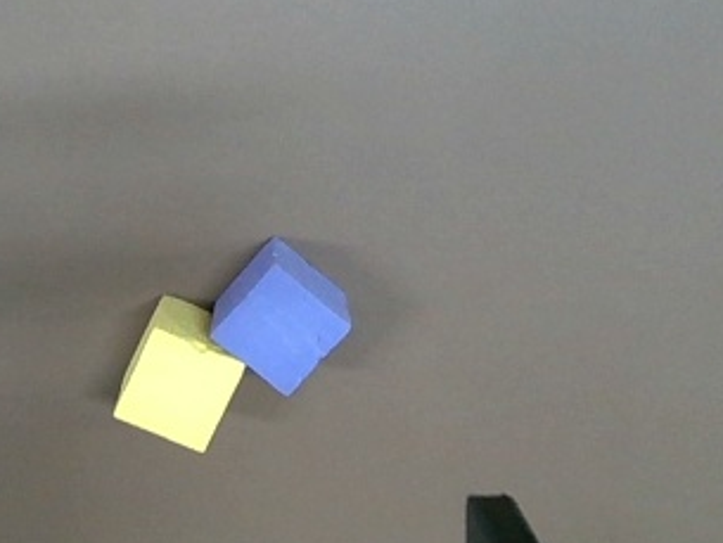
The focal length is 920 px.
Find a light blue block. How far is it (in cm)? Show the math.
Position in the image: (283, 316)
Edges: (244, 360), (318, 274)
Apparent size = √((318 − 244)² + (360 − 274)²) = 113 px
Physical size ≈ 6.7 cm
Distance = focal length × physical size ÷ apparent size = 920 × 6.7 ÷ 113 = 54.5 cm
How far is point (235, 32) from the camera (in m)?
0.55
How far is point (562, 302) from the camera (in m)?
0.58
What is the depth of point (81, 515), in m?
0.62
